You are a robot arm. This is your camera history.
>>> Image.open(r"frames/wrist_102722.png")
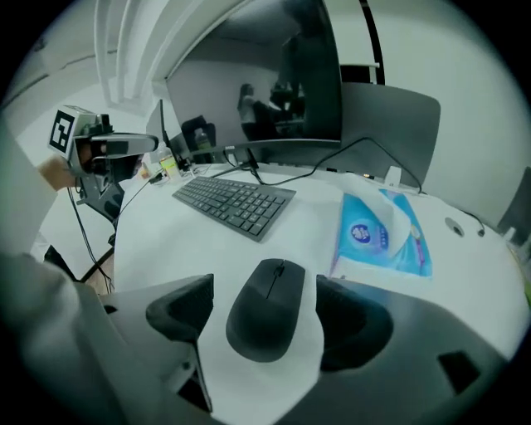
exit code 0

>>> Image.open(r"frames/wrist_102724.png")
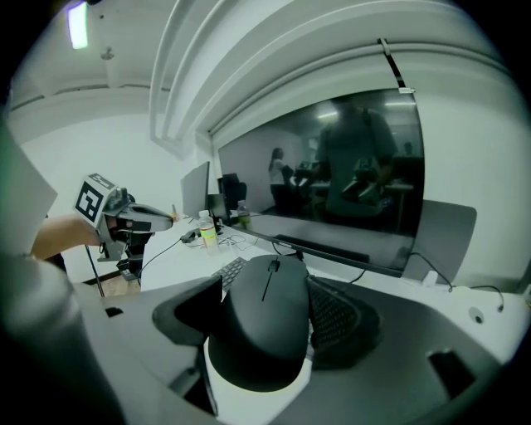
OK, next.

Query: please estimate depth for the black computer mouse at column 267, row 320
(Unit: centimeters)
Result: about 5.9 centimetres
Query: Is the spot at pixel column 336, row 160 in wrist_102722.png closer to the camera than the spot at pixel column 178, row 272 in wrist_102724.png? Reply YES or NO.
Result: YES
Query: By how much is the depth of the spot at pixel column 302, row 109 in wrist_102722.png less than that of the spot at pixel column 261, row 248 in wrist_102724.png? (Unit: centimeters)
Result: 38.2 centimetres
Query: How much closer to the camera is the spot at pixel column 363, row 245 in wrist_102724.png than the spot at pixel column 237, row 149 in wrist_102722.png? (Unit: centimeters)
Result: 12.7 centimetres
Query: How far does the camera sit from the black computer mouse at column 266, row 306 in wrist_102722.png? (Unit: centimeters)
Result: about 9.5 centimetres
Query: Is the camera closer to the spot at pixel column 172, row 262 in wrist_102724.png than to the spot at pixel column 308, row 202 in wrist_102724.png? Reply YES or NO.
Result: NO
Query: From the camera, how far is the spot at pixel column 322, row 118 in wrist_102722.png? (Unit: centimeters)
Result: about 18.4 centimetres
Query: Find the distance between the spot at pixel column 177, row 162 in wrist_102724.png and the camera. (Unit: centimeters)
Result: about 171.8 centimetres
